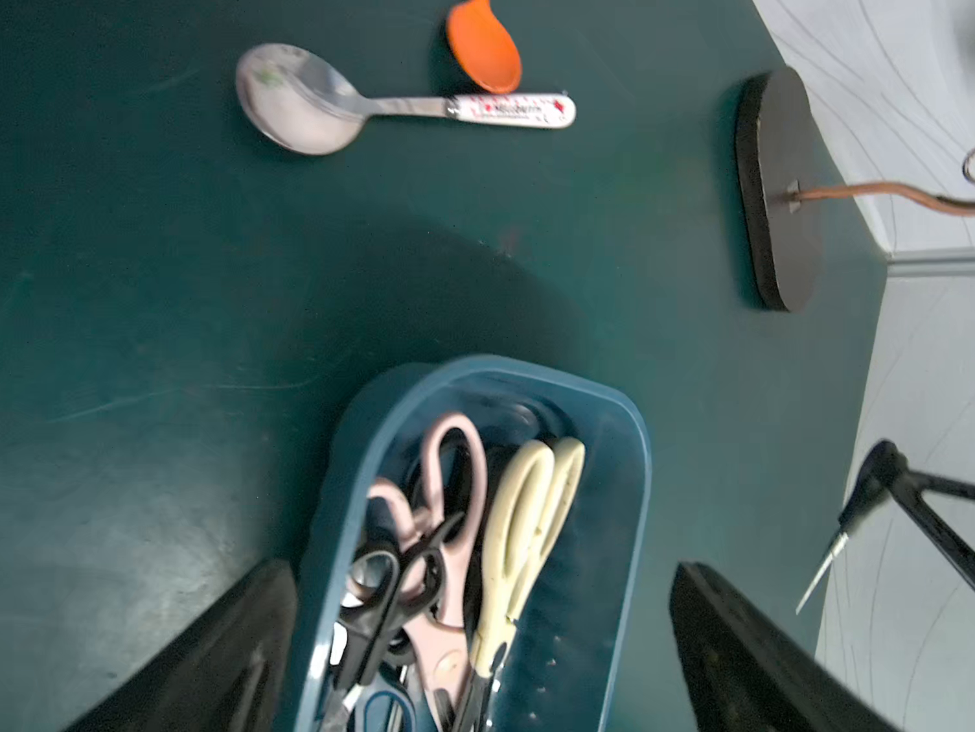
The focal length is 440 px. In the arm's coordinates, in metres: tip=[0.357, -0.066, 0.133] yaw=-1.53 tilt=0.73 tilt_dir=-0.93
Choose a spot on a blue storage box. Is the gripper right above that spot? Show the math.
Blue storage box: at (371, 437)
Where the gripper would land: (323, 448)
Error right in the image ≈ -0.003 m
Error up in the image ≈ 0.019 m
Image right, in the arm's axes = (cos(yaw), sin(yaw)) = (cos(-1.53), sin(-1.53)) = (0.041, -0.999)
Image up, in the arm's axes = (-sin(yaw), cos(yaw)) = (0.999, 0.041)
Move = error right × image right + error up × image up = -0.003 × (0.041, -0.999) + 0.019 × (0.999, 0.041) = (0.019, 0.004) m
Target = tip + move = (0.357, -0.066) + (0.019, 0.004) = (0.376, -0.062) m
Distance to move = √(0.019² + 0.004²) = 0.019 m
Lined up (within 0.02 m)? 0.019 < 0.02, so yes
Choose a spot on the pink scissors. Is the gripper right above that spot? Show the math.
Pink scissors: at (436, 631)
Where the gripper would land: (323, 448)
Error right in the image ≈ 0.042 m
Error up in the image ≈ -0.085 m
Image right, in the arm's axes = (cos(yaw), sin(yaw)) = (cos(-1.53), sin(-1.53)) = (0.041, -0.999)
Image up, in the arm's axes = (-sin(yaw), cos(yaw)) = (0.999, 0.041)
Move = error right × image right + error up × image up = 0.042 × (0.041, -0.999) + (-0.085) × (0.999, 0.041) = (-0.083, -0.045) m
Target = tip + move = (0.357, -0.066) + (-0.083, -0.045) = (0.274, -0.111) m
Distance to move = √((-0.083)² + (-0.045)²) = 0.094 m
Lined up (within 0.02 m)? 0.094 ≥ 0.02, so no
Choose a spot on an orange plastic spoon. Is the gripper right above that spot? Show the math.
Orange plastic spoon: at (479, 39)
Where the gripper would land: (323, 448)
Error right in the image ≈ 0.076 m
Error up in the image ≈ 0.178 m
Image right, in the arm's axes = (cos(yaw), sin(yaw)) = (cos(-1.53), sin(-1.53)) = (0.041, -0.999)
Image up, in the arm's axes = (-sin(yaw), cos(yaw)) = (0.999, 0.041)
Move = error right × image right + error up × image up = 0.076 × (0.041, -0.999) + 0.178 × (0.999, 0.041) = (0.181, -0.069) m
Target = tip + move = (0.357, -0.066) + (0.181, -0.069) = (0.538, -0.135) m
Distance to move = √(0.181² + (-0.069)²) = 0.194 m
Lined up (within 0.02 m)? 0.194 ≥ 0.02, so no
